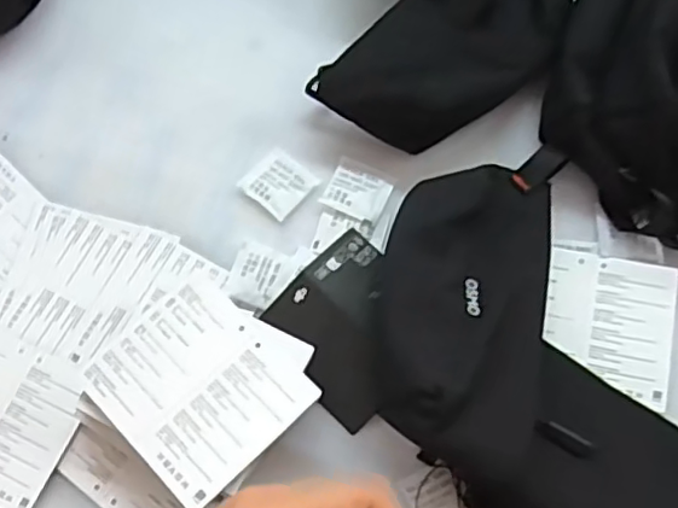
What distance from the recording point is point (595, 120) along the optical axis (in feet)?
1.478

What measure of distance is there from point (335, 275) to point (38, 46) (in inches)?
11.42

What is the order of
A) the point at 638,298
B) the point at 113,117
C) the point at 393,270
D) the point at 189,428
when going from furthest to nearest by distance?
1. the point at 113,117
2. the point at 638,298
3. the point at 393,270
4. the point at 189,428

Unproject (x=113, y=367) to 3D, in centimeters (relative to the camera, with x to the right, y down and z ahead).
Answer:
(-12.2, 6.1, 37.1)

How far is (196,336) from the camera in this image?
381 millimetres

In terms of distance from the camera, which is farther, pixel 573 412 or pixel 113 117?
pixel 113 117

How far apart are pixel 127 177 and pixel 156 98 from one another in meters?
0.068

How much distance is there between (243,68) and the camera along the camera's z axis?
516 mm

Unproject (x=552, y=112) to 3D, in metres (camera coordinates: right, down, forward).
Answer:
(0.137, -0.090, 0.476)

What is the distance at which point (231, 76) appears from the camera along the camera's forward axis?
51.1 cm

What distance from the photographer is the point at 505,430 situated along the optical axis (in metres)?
0.361

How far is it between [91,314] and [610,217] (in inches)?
13.23

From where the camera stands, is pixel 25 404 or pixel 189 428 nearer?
pixel 189 428

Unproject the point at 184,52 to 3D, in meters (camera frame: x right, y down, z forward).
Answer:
(-0.113, -0.146, 0.520)

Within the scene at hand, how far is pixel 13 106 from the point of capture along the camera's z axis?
0.497 metres

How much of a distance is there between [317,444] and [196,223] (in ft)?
0.530

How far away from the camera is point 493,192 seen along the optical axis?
441 millimetres

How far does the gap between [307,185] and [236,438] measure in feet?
0.605

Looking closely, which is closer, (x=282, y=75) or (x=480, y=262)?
(x=480, y=262)

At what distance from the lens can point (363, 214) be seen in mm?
462

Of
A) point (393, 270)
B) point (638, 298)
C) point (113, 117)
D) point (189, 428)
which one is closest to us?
point (189, 428)

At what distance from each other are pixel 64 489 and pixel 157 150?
0.231 meters

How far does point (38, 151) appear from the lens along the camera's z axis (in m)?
0.480
